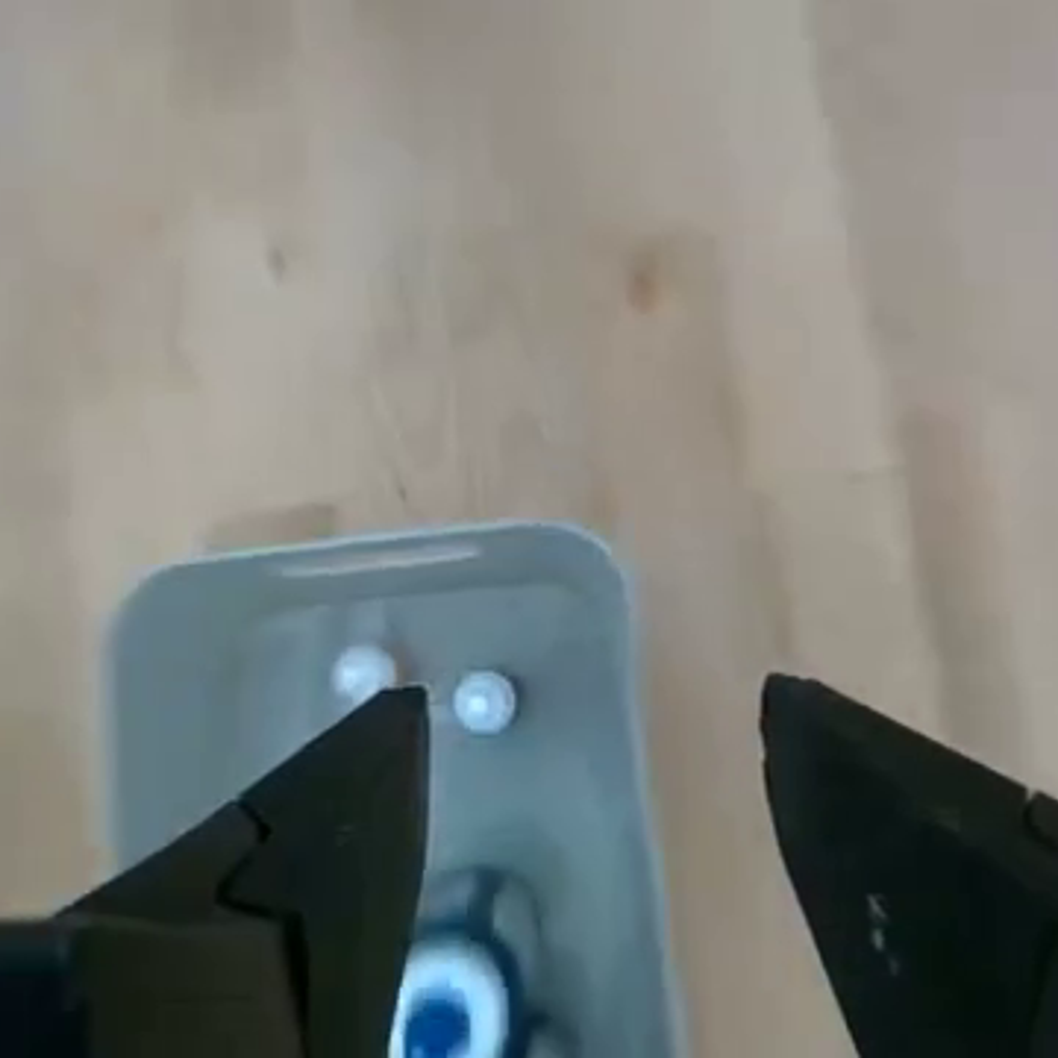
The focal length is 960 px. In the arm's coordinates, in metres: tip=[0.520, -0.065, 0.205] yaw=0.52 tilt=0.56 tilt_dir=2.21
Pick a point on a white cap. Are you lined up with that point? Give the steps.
White cap: pixel (483, 692)
Going straight down, the gripper lands at: (581, 730)
Error right in the image ≈ -0.030 m
Error up in the image ≈ 0.012 m
Image right, in the arm's axes = (cos(yaw), sin(yaw)) = (cos(0.52), sin(0.52)) = (0.868, 0.497)
Image up, in the arm's axes = (-sin(yaw), cos(yaw)) = (-0.497, 0.868)
Move = error right · image right + error up · image up = -0.030 · (0.868, 0.497) + 0.012 · (-0.497, 0.868) = (-0.032, -0.004) m
New position = tip + move = (0.520, -0.065) + (-0.032, -0.004) = (0.488, -0.069) m
Distance to move = √((-0.032)² + (-0.004)²) = 0.032 m
Lined up (within 0.02 m)? 0.032 ≥ 0.02, so no
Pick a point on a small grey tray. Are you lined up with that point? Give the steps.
Small grey tray: pixel (483, 598)
Going straight down, the gripper lands at: (581, 730)
Error right in the image ≈ -0.030 m
Error up in the image ≈ 0.042 m
Image right, in the arm's axes = (cos(yaw), sin(yaw)) = (cos(0.52), sin(0.52)) = (0.868, 0.497)
Image up, in the arm's axes = (-sin(yaw), cos(yaw)) = (-0.497, 0.868)
Move = error right · image right + error up · image up = -0.030 · (0.868, 0.497) + 0.042 · (-0.497, 0.868) = (-0.047, 0.022) m
New position = tip + move = (0.520, -0.065) + (-0.047, 0.022) = (0.473, -0.043) m
Distance to move = √((-0.047)² + 0.022²) = 0.052 m
Lined up (within 0.02 m)? 0.052 ≥ 0.02, so no
